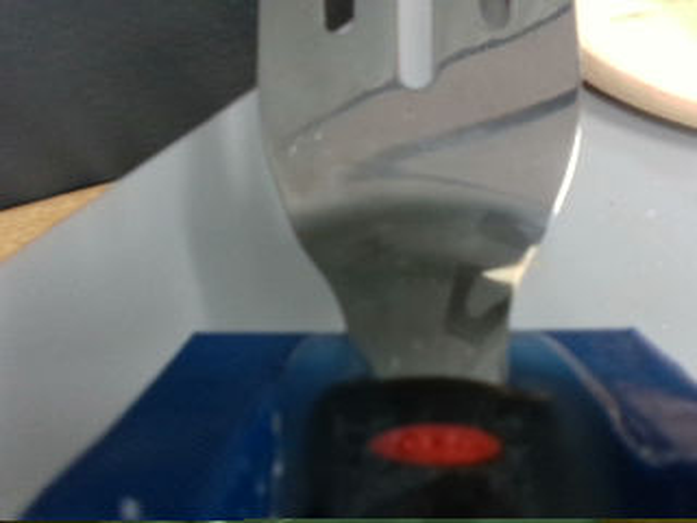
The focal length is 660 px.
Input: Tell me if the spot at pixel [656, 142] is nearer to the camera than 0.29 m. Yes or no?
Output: Yes
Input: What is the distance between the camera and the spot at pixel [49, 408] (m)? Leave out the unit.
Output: 0.136
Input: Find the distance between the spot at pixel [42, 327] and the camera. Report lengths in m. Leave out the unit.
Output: 0.141
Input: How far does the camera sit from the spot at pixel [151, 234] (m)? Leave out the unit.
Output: 0.148
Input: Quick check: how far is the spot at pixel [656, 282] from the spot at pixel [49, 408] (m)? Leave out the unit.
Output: 0.128
